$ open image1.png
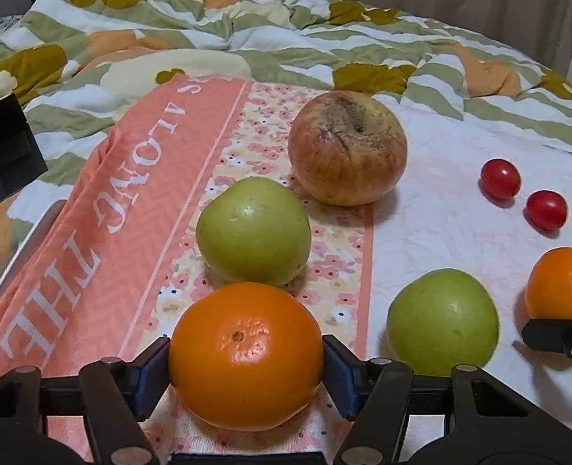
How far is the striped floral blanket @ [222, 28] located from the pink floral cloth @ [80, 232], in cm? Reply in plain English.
roughly 79.9cm
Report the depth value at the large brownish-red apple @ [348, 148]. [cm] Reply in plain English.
It's about 20.3cm away.
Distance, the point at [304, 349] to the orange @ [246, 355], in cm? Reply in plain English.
Around 2.1cm, point to point.
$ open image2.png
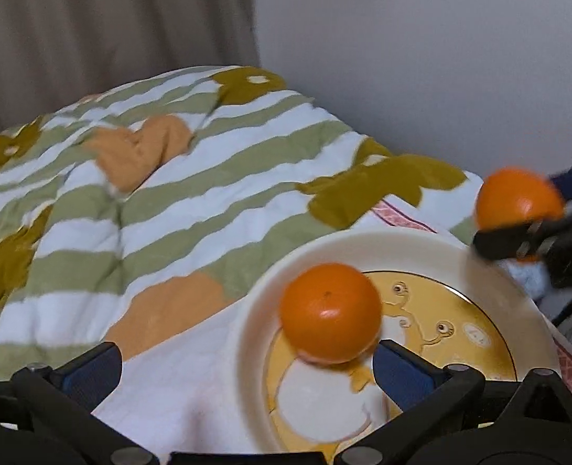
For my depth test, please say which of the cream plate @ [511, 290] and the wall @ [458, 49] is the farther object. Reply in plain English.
Farther: the wall
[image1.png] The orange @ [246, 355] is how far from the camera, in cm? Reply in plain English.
12.4cm, roughly.
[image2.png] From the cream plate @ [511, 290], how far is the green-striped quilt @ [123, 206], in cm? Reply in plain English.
About 59.9cm, straight-line.
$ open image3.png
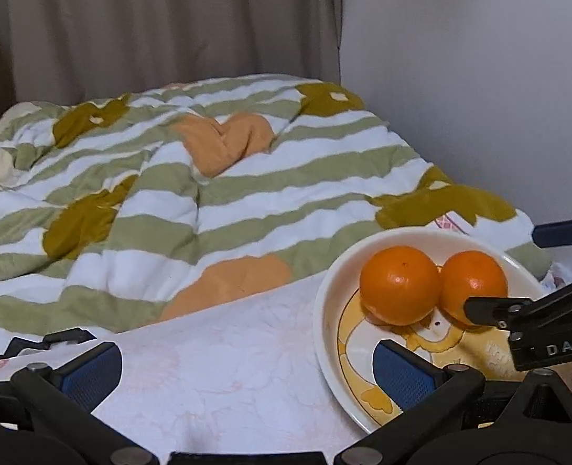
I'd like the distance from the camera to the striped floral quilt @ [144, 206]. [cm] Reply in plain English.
I'd estimate 59.4cm.
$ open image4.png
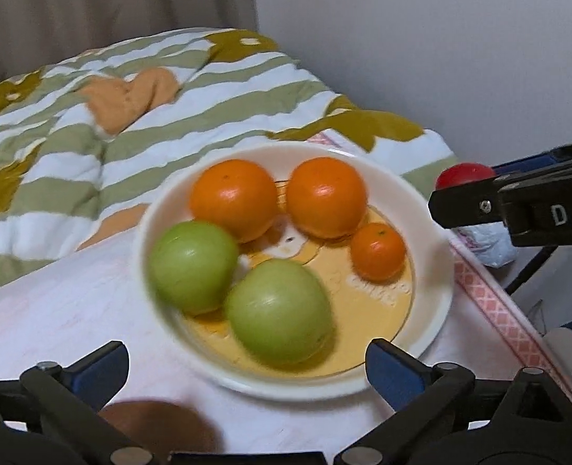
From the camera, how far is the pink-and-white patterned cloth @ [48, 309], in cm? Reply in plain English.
I'd estimate 22.9cm.
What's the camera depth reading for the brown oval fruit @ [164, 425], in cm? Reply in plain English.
Roughly 15.7cm from the viewpoint.
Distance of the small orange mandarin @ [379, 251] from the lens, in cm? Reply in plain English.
23.5cm or so.
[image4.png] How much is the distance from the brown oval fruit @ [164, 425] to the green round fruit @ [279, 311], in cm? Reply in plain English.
Somewhere around 7.7cm.
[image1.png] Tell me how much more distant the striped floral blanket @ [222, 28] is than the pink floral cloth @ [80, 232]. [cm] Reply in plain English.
Estimated 63.5cm.
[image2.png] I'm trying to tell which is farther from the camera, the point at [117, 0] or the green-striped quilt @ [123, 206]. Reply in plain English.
The point at [117, 0] is farther.
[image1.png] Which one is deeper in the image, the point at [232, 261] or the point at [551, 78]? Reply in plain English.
The point at [551, 78] is more distant.
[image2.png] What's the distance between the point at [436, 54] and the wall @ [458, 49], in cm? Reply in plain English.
Around 5.5cm.
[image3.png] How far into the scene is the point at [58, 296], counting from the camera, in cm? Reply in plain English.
The camera is 46.9cm from the point at [58, 296].
